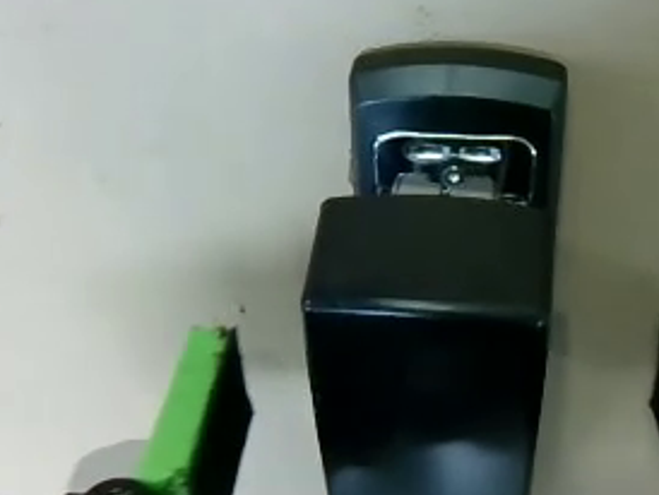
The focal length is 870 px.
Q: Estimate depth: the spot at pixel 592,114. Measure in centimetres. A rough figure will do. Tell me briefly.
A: Looks like 13cm.
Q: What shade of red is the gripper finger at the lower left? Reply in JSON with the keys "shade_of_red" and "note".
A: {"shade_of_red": null, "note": "The finger at the lower left isn't red; it is bright green with a black inner side."}
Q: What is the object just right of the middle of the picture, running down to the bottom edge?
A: It looks like a black stapler.
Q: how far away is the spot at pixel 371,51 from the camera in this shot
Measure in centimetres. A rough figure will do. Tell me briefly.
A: Approximately 13cm.
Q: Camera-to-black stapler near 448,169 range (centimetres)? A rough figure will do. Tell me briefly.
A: It's about 13cm away.
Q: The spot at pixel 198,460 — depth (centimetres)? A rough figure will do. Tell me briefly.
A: It's 12cm away.
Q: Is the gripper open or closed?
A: It is open.
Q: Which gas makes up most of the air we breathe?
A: Nitrogen
